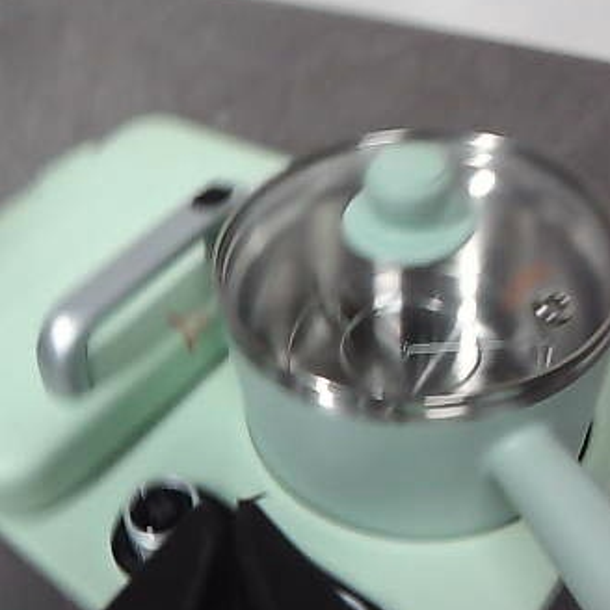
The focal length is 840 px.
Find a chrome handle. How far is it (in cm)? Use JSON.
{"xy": [64, 361], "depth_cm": 36.7}
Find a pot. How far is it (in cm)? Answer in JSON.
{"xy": [464, 424], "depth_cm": 28.5}
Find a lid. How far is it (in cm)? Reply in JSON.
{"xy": [501, 276], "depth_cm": 35.7}
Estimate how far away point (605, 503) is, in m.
0.272
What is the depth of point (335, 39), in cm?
77.2
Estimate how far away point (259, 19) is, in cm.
82.4
